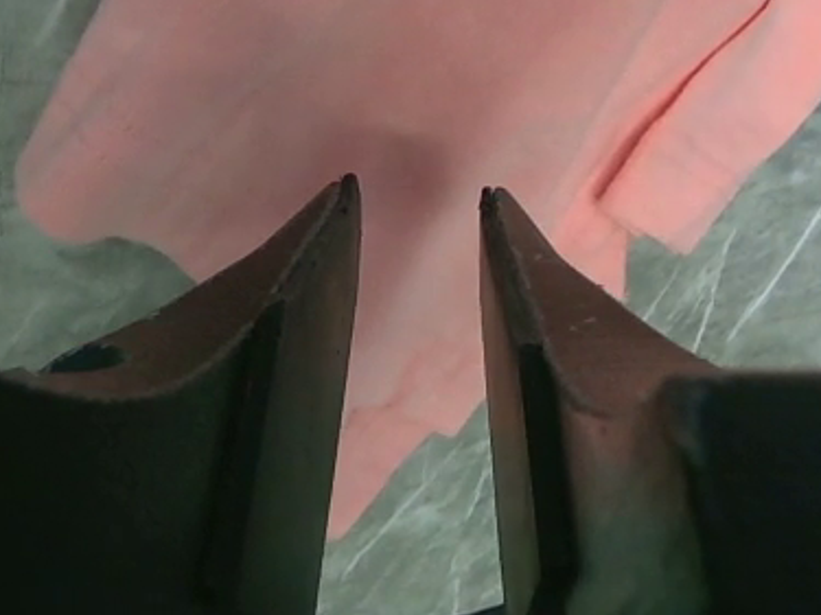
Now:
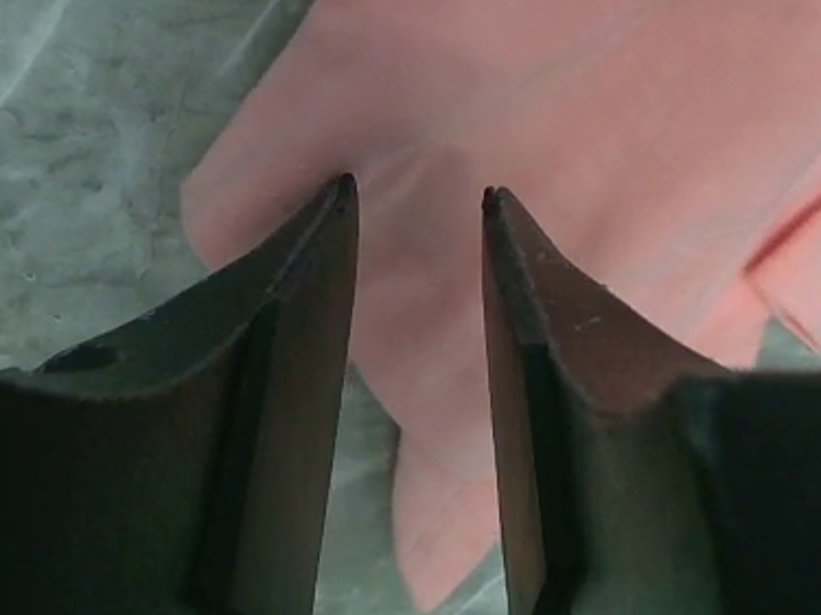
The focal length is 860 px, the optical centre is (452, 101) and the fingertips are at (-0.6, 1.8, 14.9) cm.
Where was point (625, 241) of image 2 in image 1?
[461, 160]
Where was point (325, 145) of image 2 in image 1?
[152, 102]
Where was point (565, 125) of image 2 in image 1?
[387, 55]
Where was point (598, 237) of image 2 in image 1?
[437, 160]
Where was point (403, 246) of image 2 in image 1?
[248, 190]
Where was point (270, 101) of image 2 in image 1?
[91, 65]
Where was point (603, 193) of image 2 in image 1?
[433, 118]
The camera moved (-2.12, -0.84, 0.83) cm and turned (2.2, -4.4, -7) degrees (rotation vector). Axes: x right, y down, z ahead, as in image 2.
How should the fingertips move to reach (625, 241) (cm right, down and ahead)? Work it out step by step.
Same point in image 1: (461, 160)
Lens distortion: small
Without the rotation = (461, 160) rotated by (-2.2, 4.4, 7) degrees = (518, 198)
Parallax in x = 518 − 625 = -107 px
Pixels from centre = 518 − 452 = 66 px
Depth = (focal length × move right − pixels from centre × move ahead) / parallax = (860 × (-2.12) − 66 × 0.83) / (-107) = (-1823.2 − 54.78) / (-107) = -1877.98 / (-107) = 17.6 cm
Right of the camera = (x − centre x) × depth / focal length = (625 − 452) × 17.6 / 860 = 3.5 cm
Down from the camera = (y − centre y) × depth / focal length = (241 − 101) × 17.6 / 860 = 2.9 cm
Offset = (right, down, depth) − fingertips = (3.5, 2.9, 17.6) − (-0.6, 1.8, 14.9) = (4.1, 1.1, 2.7) cm
Between the fingers? no
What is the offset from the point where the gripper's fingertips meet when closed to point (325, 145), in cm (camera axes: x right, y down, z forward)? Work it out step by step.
Same point in image 1: (152, 102)
Lens distortion: small
Without the rotation = (152, 102) rotated by (-2.2, 4.4, 7) degrees = (224, 103)
Parallax in x = 224 − 325 = -101 px
Pixels from centre = 224 − 452 = -228 px
Depth = (focal length × move right − pixels from centre × move ahead) / parallax = (860 × (-2.12) − (-228) × 0.83) / (-101) = (-1823.2 − (-189.24)) / (-101) = -1633.96 / (-101) = 16.2 cm
Right of the camera = (x − centre x) × depth / focal length = (325 − 452) × 16.2 / 860 = -2.4 cm
Down from the camera = (y − centre y) × depth / focal length = (145 − 101) × 16.2 / 860 = 0.8 cm
Offset = (right, down, depth) − fingertips = (-2.4, 0.8, 16.2) − (-0.6, 1.8, 14.9) = (-1.8, -1.0, 1.3) cm
Between the fingers? maybe
